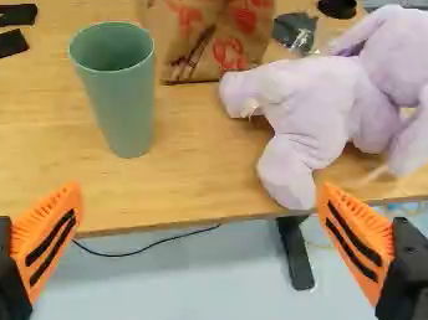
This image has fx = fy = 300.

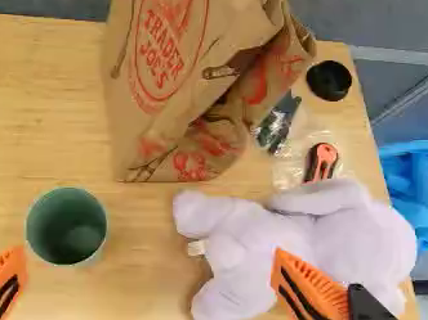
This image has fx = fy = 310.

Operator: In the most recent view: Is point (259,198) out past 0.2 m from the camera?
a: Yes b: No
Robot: a: Yes
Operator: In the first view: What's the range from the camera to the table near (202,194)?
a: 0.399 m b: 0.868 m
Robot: a: 0.399 m
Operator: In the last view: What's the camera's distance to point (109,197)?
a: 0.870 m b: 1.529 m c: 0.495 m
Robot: c: 0.495 m
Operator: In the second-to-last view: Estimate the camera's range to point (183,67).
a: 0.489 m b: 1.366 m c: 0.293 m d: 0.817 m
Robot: a: 0.489 m
